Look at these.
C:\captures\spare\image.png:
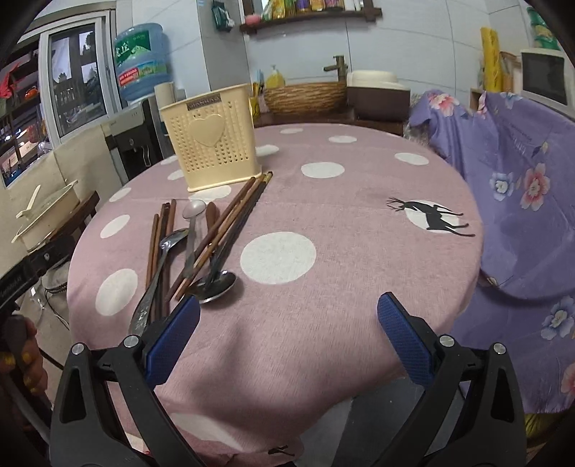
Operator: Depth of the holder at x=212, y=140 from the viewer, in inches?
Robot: 11.9 inches
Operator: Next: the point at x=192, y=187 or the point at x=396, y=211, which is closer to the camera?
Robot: the point at x=396, y=211
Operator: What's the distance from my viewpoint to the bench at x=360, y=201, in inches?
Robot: 10.2 inches
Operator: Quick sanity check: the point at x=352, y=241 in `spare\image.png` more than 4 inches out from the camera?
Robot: yep
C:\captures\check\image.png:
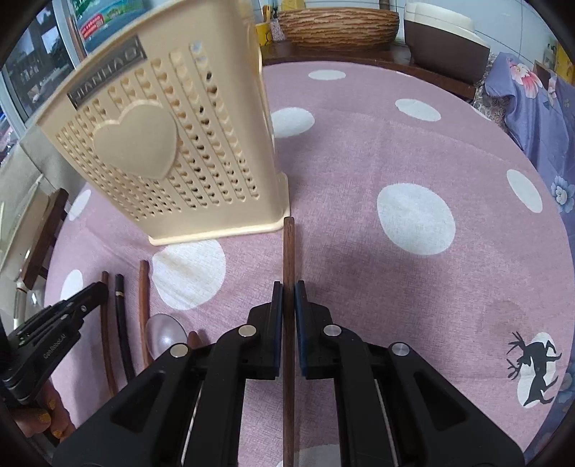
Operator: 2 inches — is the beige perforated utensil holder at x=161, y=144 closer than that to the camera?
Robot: nope
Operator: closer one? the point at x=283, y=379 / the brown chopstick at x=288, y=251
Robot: the point at x=283, y=379
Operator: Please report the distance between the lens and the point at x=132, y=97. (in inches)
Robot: 2.6 inches
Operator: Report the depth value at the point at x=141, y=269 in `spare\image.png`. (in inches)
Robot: 8.2 inches
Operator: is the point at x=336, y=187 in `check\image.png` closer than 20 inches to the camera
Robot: yep
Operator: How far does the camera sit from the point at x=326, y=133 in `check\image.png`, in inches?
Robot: 8.7 inches
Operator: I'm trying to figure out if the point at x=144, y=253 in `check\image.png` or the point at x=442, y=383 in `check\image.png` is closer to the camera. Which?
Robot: the point at x=442, y=383 in `check\image.png`
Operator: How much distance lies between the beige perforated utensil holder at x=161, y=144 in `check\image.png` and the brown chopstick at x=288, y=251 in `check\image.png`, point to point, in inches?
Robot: 3.9 inches
